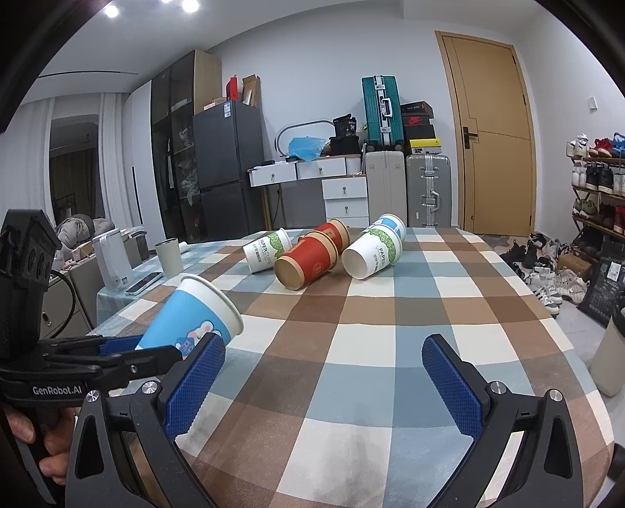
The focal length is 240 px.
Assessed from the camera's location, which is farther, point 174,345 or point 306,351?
point 306,351

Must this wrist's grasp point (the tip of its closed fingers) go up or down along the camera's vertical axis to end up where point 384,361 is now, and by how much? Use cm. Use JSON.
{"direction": "down", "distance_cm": 4.7}

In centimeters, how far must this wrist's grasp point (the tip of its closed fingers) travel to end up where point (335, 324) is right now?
14.2

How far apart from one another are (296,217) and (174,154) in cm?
159.7

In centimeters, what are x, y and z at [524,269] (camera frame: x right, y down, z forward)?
(137.1, -1.0, 120.6)

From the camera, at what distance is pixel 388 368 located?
196 mm

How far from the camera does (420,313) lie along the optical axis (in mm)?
267

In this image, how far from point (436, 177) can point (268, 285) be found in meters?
1.635

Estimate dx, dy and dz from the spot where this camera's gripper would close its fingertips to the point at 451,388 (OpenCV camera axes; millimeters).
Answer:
(49, 9, -54)

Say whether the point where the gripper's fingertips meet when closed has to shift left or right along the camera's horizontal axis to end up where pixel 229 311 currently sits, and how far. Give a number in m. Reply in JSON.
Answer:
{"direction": "left", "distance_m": 0.076}

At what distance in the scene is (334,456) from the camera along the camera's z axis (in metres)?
0.123

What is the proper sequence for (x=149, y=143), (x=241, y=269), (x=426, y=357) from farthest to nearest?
(x=149, y=143)
(x=241, y=269)
(x=426, y=357)

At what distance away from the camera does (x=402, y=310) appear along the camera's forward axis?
28.0cm

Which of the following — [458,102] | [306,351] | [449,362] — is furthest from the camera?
[458,102]

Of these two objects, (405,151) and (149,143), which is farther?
(149,143)

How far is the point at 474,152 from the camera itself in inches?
69.26

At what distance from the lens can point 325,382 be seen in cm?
19.0

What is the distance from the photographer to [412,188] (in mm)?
1639

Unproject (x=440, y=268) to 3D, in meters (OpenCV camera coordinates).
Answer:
(0.200, -0.003, 0.376)

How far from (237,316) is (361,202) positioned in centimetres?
173.8

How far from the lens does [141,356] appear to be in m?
0.115

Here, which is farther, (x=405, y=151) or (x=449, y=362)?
(x=405, y=151)

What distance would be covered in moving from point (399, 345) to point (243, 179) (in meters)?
2.104

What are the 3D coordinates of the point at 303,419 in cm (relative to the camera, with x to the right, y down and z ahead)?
(-1.5, 11.2, 15.5)

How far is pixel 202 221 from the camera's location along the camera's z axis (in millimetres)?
2302

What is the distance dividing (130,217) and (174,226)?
89.9cm

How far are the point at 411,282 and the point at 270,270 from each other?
0.840 ft
